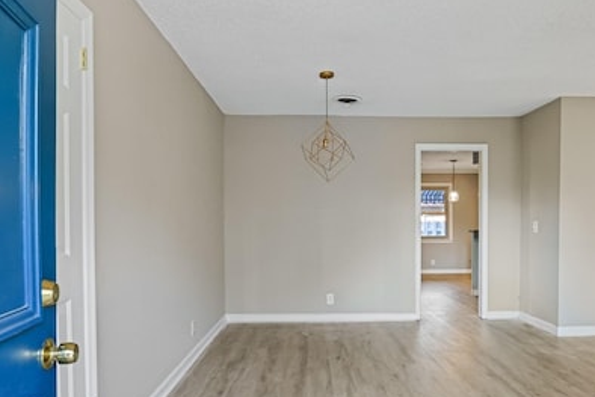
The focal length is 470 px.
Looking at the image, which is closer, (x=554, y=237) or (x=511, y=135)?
(x=554, y=237)

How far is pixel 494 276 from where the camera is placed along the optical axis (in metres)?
5.49

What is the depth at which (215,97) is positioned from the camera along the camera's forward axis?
4957 mm

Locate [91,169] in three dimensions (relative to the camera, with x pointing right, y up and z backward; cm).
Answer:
(-91, 12, -217)

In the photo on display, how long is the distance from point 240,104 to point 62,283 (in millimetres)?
3592

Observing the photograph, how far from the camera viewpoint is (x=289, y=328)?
5.22 metres

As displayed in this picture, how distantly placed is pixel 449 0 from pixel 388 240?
3295 millimetres

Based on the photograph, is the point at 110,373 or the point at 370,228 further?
the point at 370,228

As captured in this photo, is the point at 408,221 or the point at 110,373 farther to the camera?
the point at 408,221

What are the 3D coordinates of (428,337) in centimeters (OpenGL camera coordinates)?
(136, -145, -471)

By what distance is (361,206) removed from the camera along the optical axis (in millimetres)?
5626

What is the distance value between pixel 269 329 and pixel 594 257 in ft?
11.5

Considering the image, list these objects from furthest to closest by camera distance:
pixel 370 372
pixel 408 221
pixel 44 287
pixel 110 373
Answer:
1. pixel 408 221
2. pixel 370 372
3. pixel 110 373
4. pixel 44 287

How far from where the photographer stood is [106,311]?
2.30m

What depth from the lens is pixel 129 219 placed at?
8.59ft

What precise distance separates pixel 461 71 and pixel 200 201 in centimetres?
256

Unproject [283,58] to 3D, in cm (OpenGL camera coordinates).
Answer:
(-10, 108, -374)

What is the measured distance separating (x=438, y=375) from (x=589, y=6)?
2699 mm

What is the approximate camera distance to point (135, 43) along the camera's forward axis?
9.22 feet

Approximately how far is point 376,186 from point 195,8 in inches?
129

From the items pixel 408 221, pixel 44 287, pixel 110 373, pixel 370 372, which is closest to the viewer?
pixel 44 287

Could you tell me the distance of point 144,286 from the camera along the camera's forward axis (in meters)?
2.81

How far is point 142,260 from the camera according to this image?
110 inches
